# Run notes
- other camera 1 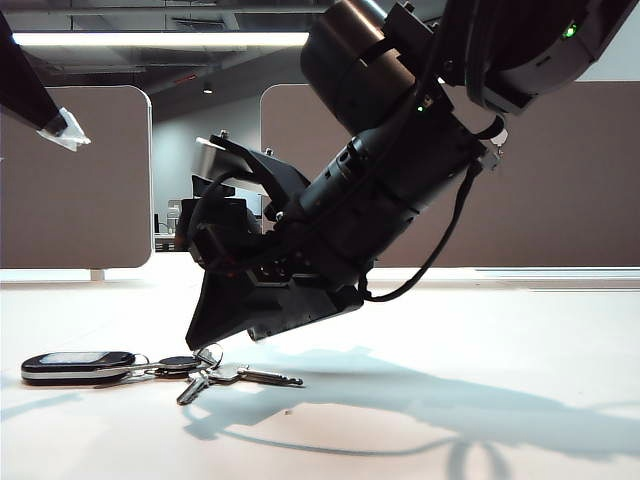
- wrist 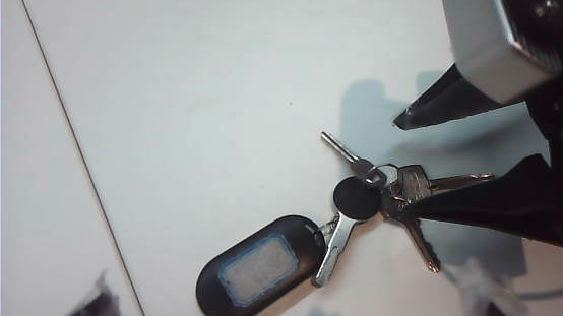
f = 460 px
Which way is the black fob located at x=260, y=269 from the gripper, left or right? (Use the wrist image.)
Left.
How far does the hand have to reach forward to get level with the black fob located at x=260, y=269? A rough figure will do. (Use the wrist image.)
0.10m.
